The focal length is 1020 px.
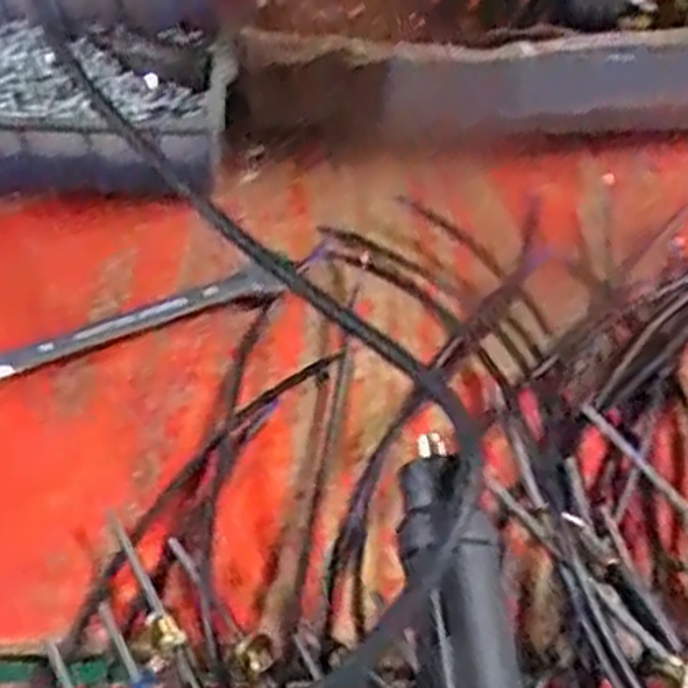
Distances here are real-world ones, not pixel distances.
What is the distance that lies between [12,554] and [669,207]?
309 millimetres

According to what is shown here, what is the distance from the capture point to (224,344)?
418 millimetres

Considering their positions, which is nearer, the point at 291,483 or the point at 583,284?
the point at 291,483

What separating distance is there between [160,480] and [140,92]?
0.189 meters

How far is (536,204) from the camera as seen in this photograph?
45.5 cm

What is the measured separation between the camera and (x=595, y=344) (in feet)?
1.368

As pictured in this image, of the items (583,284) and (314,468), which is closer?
(314,468)

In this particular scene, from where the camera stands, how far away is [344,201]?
0.457 meters

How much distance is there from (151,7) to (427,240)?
16.9cm

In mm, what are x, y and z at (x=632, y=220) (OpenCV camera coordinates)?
(125, -54, 448)

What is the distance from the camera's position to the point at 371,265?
43.0cm

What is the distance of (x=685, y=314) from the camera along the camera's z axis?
0.423 m

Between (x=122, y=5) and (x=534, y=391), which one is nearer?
(x=534, y=391)

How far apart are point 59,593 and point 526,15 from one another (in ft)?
1.074

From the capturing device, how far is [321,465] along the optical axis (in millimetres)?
393

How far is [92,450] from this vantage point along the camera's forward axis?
1.291 feet

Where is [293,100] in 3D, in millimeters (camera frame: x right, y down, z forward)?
(-22, -107, 443)

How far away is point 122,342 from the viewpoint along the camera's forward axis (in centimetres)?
41.5

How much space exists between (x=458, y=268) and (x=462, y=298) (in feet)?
0.049

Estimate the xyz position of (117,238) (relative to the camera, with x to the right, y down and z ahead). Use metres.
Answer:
(-0.101, -0.047, 0.446)

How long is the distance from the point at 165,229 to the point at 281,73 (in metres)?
0.085
